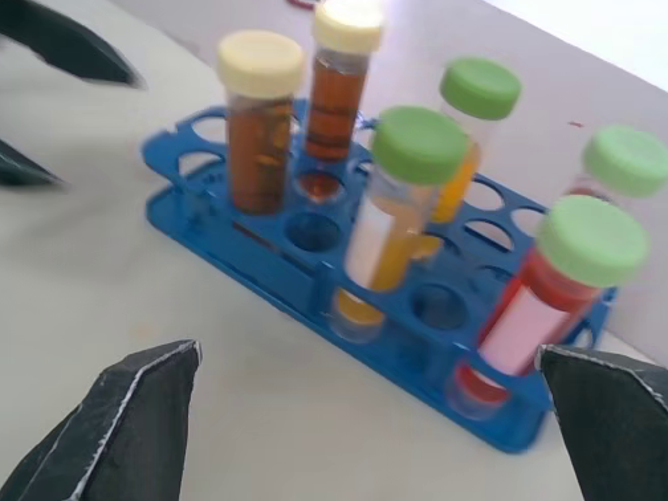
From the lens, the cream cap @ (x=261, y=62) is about 20.1 cm away.
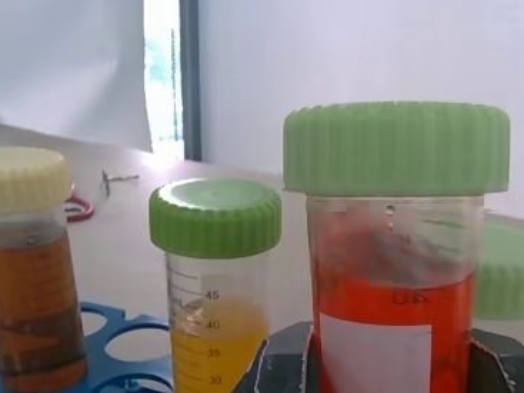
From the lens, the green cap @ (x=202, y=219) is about 14.1 cm away.
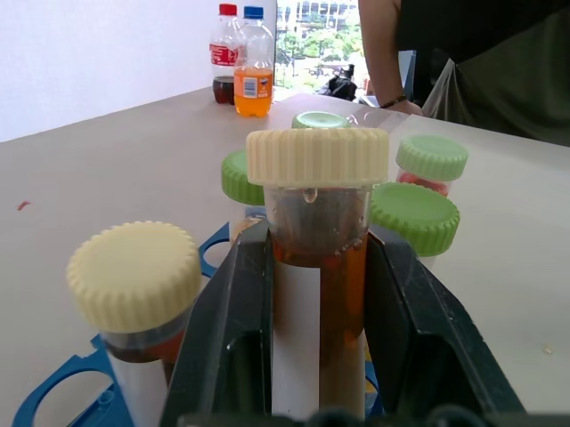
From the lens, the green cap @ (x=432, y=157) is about 18.5 cm away.
